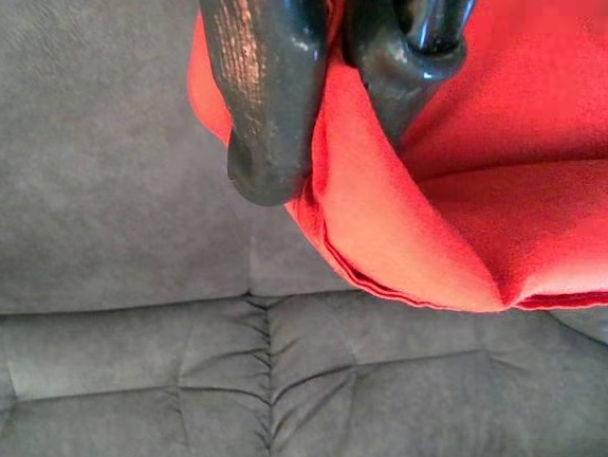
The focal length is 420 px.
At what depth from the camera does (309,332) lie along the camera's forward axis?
2.330 ft

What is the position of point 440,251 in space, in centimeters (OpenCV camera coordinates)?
(2.2, 0.4, 6.7)

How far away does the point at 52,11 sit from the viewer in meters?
0.332

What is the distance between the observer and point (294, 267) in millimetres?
636

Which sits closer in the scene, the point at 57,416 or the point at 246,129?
the point at 246,129

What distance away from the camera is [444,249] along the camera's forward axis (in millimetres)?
67

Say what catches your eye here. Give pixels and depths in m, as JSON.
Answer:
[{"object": "red fabric", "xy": [411, 220], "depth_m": 0.063}]

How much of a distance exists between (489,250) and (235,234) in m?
0.501

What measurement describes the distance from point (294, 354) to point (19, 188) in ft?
1.534

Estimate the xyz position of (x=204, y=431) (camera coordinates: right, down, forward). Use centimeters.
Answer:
(-15.4, 31.3, 65.0)

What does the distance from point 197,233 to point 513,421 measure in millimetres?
588

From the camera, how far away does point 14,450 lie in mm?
604

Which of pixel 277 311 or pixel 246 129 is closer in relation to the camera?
pixel 246 129

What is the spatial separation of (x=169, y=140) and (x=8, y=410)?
510mm

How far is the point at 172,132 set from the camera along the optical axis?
0.414 meters

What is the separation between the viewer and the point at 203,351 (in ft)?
2.241

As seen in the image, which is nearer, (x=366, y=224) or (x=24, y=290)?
(x=366, y=224)

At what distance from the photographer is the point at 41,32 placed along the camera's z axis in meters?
0.337
